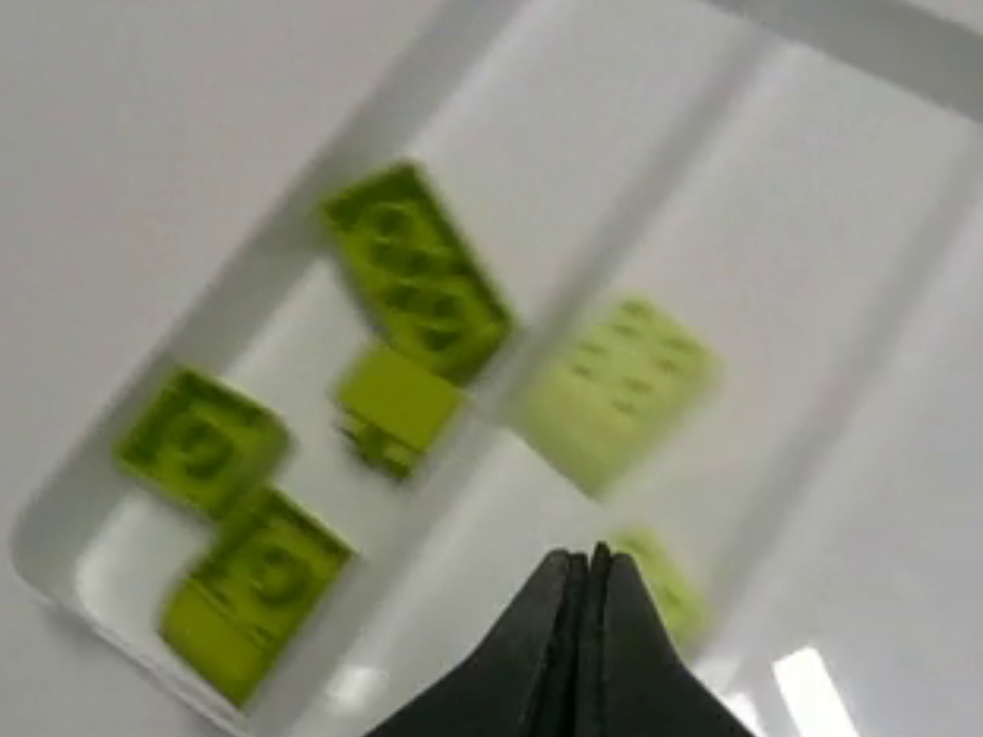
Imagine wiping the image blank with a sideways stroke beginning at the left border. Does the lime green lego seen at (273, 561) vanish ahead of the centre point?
yes
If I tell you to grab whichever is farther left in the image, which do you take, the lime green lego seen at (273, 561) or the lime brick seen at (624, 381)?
the lime green lego
